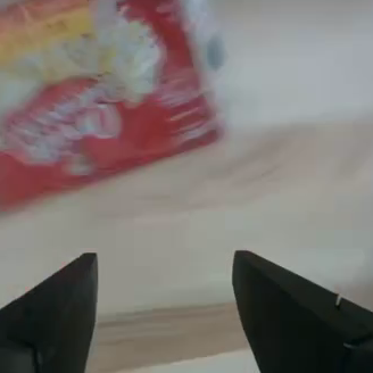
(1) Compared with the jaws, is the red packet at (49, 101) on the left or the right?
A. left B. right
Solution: A.
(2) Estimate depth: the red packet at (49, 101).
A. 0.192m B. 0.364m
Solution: A.
